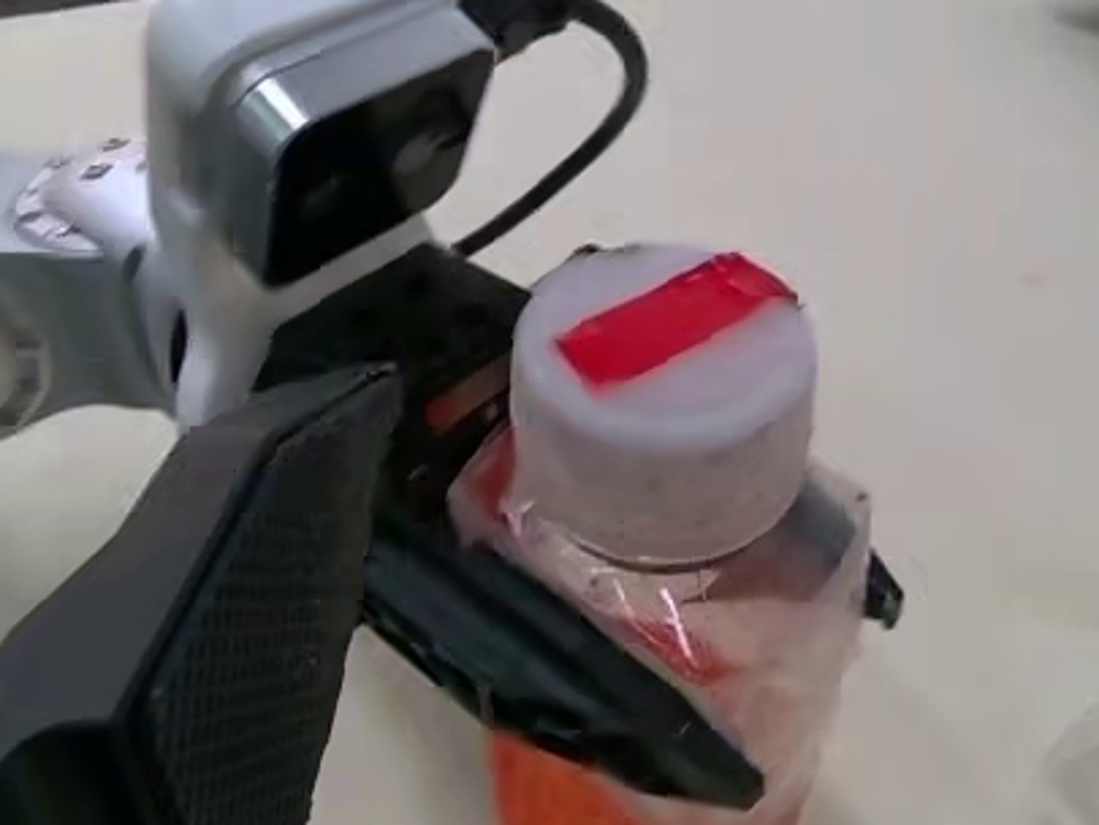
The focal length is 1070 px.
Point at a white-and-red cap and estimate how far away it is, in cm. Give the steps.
Position in the image: (663, 362)
Endpoints: (655, 560), (670, 248)
Size in pixels = sqrt((670 - 655)^2 + (560 - 248)^2) = 312 px
Physical size ≈ 4.0 cm
Distance = focal length * physical size / size in pixels = 1070 * 4.0 / 312 = 13.7 cm
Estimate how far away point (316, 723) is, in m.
0.079
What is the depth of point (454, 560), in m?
0.148
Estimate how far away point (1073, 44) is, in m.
0.648
